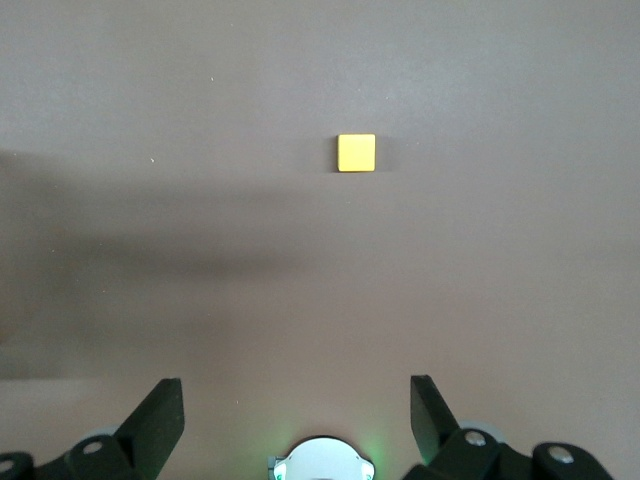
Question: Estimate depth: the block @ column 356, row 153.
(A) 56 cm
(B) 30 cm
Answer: A

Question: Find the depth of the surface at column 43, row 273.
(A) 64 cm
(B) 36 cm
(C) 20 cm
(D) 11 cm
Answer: A

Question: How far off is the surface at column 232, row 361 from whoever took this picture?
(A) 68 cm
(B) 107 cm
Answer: A

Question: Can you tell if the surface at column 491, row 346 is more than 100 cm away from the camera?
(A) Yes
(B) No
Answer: B

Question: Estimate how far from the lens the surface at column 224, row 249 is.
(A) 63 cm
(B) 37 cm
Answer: A

